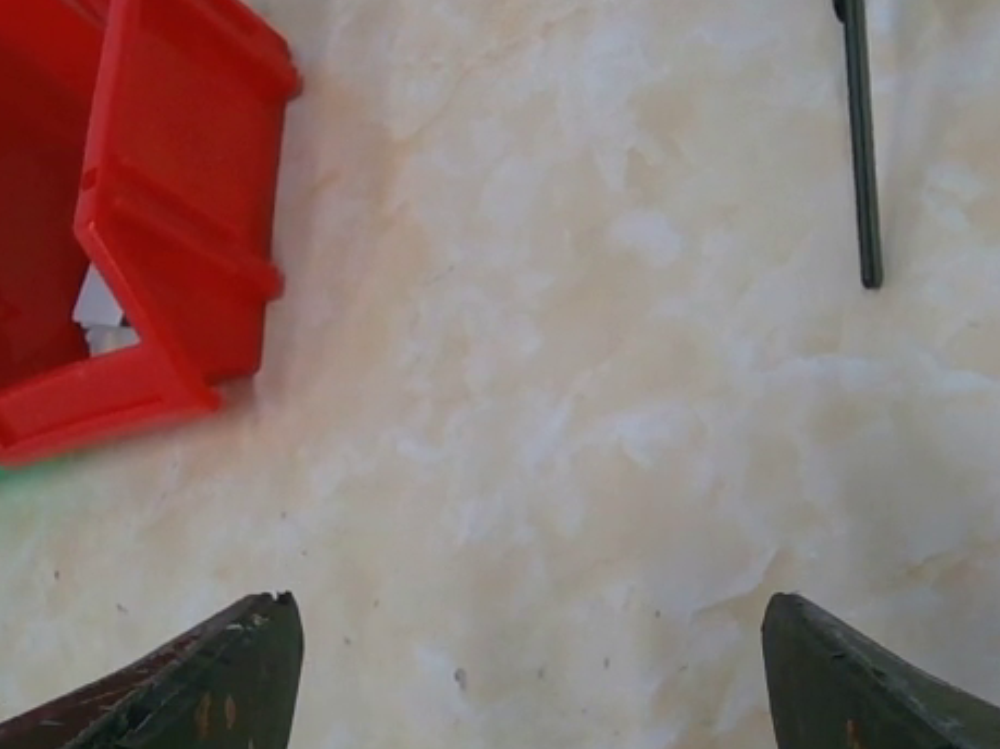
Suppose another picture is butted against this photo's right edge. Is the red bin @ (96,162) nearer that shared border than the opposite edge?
no
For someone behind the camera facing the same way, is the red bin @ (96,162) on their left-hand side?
yes
